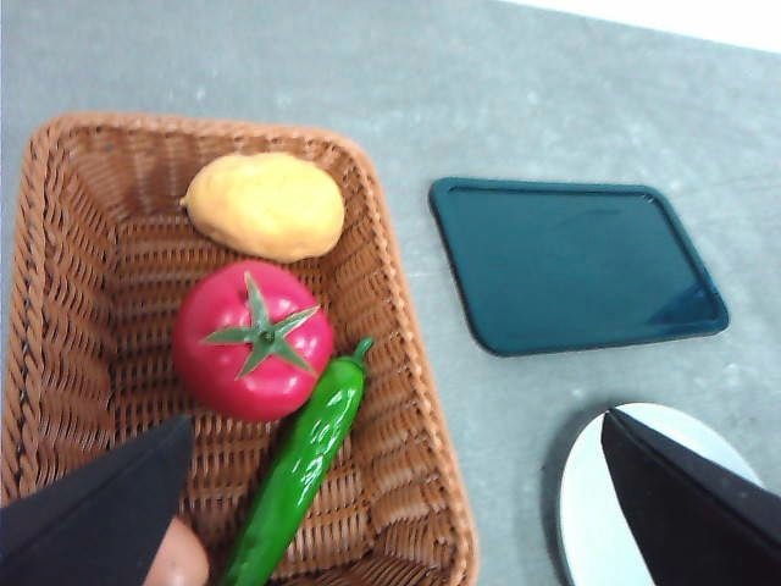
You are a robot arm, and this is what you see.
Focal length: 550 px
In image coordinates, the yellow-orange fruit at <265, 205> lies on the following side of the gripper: left.
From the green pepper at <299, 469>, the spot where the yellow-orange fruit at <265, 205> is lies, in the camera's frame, 2.6 centimeters to the left, 14.0 centimeters up and 3.6 centimeters forward.
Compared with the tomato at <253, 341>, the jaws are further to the right in the image.
